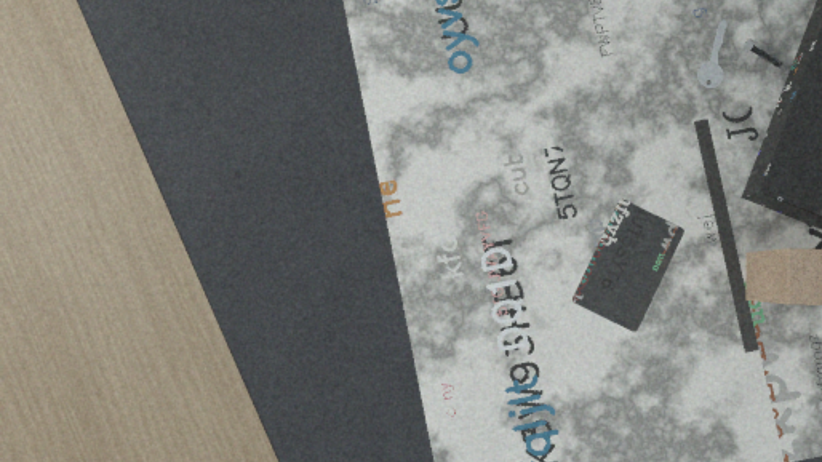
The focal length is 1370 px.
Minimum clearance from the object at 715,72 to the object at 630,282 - 103 mm
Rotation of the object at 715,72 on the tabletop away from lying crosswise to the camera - 84 deg
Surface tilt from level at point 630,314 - 0 deg
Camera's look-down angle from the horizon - 85 deg
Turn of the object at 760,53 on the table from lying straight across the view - 33 deg
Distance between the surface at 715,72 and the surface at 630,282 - 170 mm
